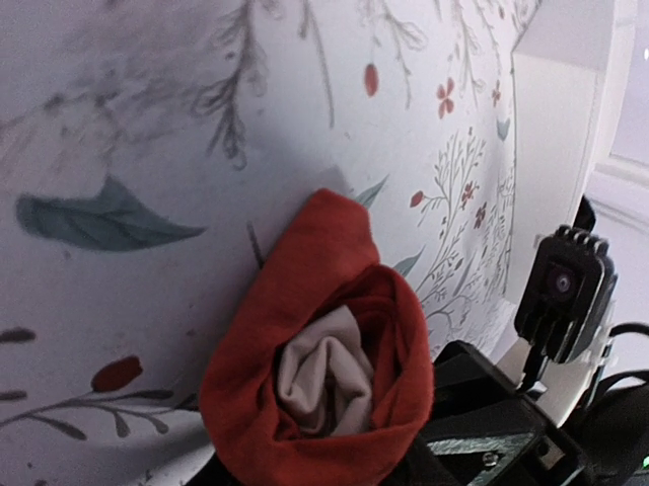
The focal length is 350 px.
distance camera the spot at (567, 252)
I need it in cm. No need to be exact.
Approximately 12 cm.
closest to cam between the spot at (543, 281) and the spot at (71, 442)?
The spot at (71, 442).
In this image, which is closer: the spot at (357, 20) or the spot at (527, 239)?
The spot at (357, 20).
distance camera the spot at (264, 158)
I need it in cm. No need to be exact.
Approximately 6 cm.
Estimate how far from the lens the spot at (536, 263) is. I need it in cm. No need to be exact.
Approximately 13 cm.
